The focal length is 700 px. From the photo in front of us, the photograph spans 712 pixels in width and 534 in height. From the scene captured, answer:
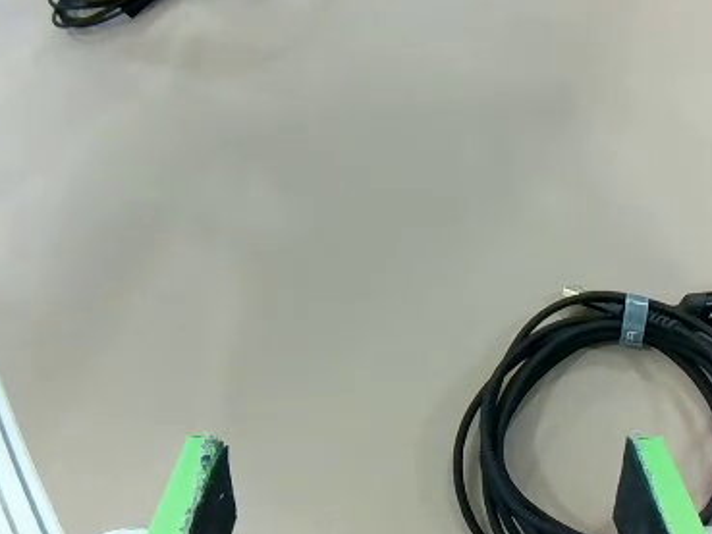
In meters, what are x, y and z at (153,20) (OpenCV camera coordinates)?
(-0.166, -0.199, 0.525)

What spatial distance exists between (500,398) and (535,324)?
39 mm

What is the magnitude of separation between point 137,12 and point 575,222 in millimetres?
397

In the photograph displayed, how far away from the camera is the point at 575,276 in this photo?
1.098 ft

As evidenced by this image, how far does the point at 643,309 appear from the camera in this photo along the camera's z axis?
0.966 feet

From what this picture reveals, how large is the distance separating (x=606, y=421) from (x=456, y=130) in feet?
0.610

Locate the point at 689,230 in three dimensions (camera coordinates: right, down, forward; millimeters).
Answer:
(170, -19, 328)

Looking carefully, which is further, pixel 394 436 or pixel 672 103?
pixel 672 103

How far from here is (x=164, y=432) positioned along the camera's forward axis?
35.8 cm

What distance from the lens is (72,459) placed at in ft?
1.202

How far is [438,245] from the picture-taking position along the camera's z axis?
363 mm

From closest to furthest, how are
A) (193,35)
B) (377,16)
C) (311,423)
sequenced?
(311,423) → (377,16) → (193,35)

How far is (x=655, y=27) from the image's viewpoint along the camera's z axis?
390 millimetres

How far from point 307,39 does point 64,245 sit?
0.706 ft

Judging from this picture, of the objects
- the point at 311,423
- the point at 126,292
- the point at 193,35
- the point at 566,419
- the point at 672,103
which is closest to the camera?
the point at 566,419

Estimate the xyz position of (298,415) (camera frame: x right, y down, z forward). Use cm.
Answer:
(-2.9, 7.4, 34.2)

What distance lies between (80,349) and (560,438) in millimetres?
279

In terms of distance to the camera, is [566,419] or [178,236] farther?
[178,236]

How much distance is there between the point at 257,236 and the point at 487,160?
137 mm

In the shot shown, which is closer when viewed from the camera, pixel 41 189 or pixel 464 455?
pixel 464 455

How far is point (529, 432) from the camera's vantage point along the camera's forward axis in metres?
0.307

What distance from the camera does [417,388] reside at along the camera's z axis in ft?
1.089

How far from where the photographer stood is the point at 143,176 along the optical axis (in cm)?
44.7
